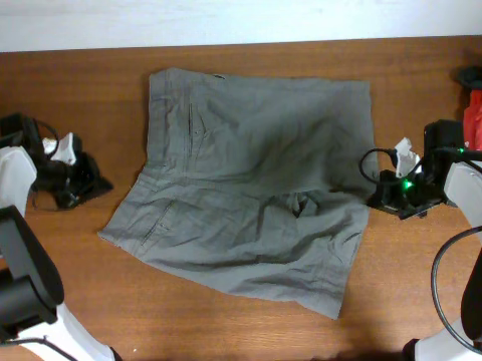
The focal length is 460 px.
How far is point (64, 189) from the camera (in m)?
0.79
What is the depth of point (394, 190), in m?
0.81
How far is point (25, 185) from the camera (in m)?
0.62
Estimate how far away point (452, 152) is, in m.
0.66
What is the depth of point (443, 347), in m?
0.61
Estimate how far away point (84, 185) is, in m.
0.81
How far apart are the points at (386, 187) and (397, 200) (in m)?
0.03
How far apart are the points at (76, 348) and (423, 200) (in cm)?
57.3
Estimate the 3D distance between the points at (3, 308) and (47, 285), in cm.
5.0
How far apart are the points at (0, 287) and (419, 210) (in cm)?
67.0
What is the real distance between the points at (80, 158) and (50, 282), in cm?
35.6
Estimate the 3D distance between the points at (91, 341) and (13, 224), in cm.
25.0
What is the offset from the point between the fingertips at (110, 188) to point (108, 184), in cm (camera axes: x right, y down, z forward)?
-0.1, -0.8, -1.1
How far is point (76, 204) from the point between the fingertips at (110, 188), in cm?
9.2
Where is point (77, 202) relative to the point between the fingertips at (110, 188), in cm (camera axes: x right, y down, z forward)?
-3.6, 2.4, -8.3
